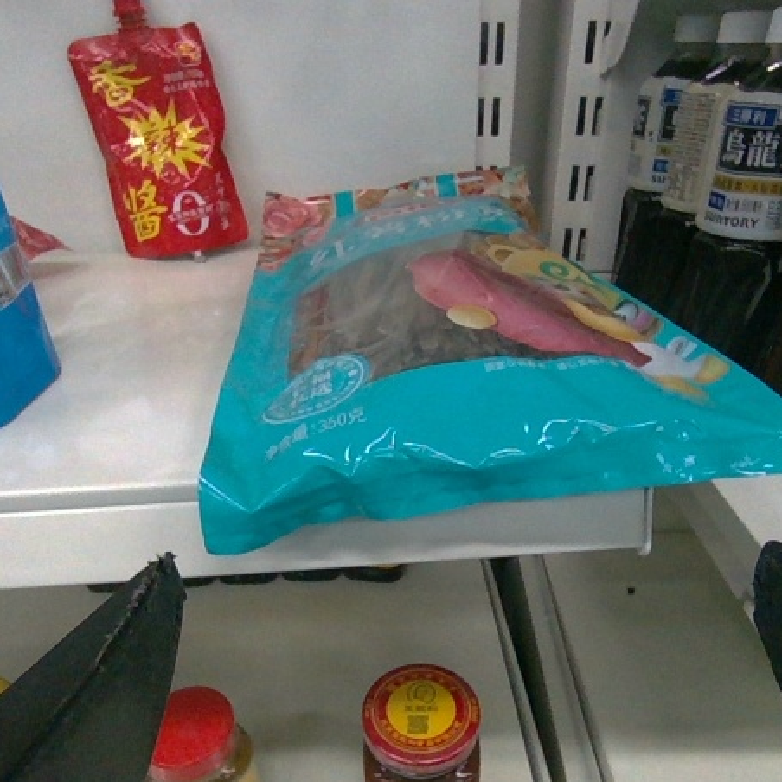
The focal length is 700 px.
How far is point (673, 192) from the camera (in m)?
0.439
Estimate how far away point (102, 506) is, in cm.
26.0
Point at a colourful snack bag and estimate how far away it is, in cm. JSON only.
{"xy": [146, 76], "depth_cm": 47.4}
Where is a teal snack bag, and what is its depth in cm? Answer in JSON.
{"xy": [429, 364], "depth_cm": 25.5}
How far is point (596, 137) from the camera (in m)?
0.531
